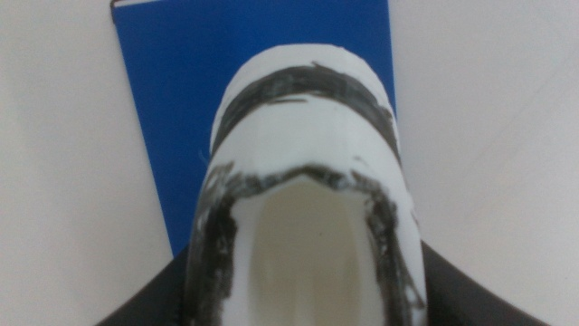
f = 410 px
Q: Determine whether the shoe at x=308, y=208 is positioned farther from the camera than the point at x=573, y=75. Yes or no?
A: No
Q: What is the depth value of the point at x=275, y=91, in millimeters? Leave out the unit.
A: 115
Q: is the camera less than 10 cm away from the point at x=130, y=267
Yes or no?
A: No
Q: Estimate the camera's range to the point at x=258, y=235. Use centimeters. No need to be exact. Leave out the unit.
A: 9
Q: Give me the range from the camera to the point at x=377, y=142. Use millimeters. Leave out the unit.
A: 163
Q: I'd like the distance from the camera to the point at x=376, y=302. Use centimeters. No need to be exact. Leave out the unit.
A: 9
